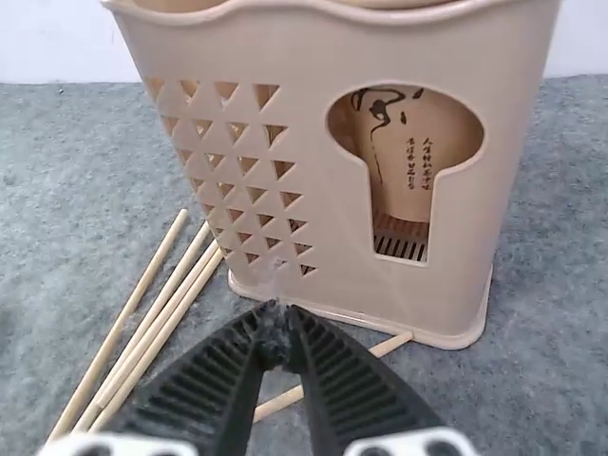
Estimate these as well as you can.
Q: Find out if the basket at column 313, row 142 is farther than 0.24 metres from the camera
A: no
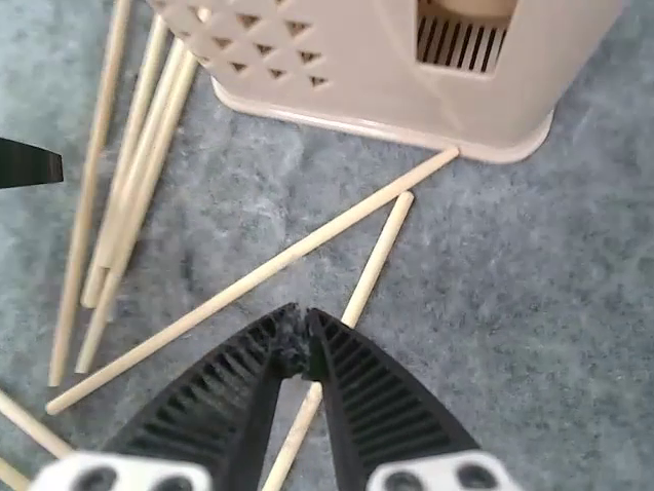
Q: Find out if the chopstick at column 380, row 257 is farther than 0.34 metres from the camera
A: no
